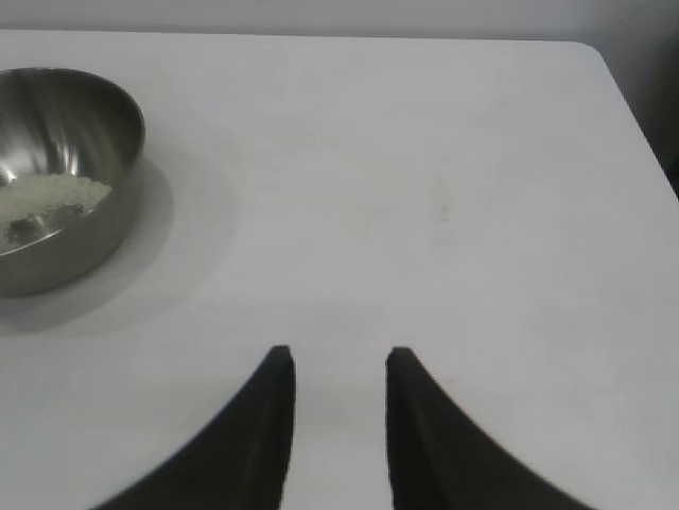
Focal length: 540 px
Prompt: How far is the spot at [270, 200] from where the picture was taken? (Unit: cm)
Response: Around 42.8 cm.

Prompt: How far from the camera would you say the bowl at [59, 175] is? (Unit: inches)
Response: Around 17.1 in.

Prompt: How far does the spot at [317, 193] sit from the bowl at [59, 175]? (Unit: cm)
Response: Around 20.4 cm.

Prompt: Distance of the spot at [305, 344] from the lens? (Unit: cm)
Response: Around 35.1 cm.

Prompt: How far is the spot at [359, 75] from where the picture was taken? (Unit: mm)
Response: Around 534 mm.

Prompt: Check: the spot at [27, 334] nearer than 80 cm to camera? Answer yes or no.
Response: Yes.

